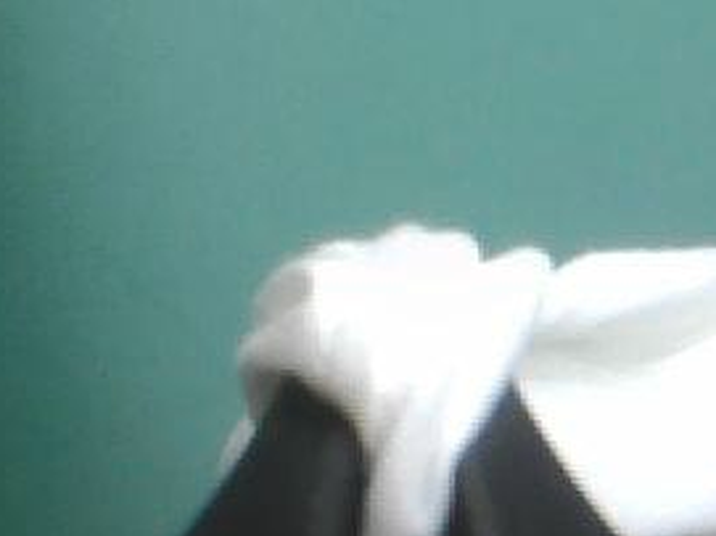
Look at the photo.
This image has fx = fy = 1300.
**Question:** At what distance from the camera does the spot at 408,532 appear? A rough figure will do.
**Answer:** 97 mm

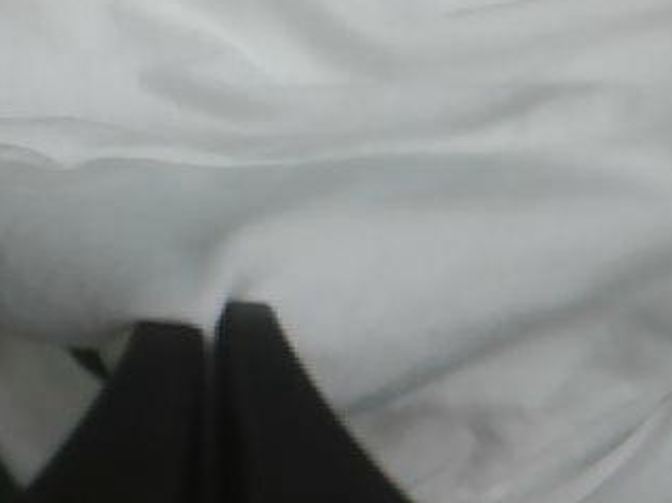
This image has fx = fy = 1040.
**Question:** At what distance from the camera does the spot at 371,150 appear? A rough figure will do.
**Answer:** 257 mm

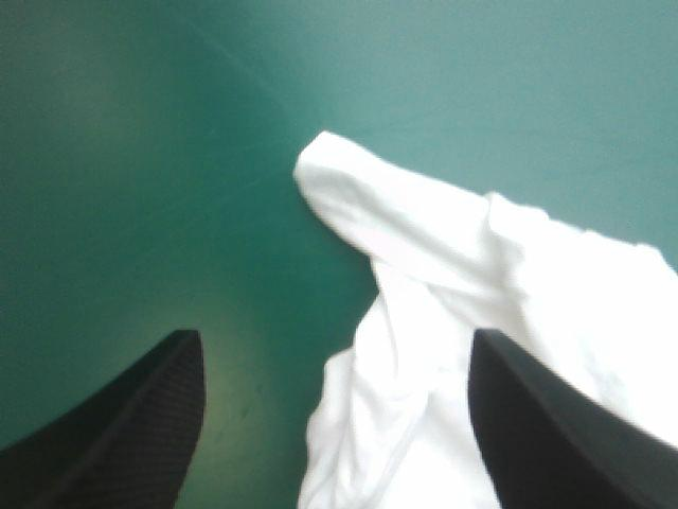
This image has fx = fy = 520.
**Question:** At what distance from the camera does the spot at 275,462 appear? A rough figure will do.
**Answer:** 252 mm

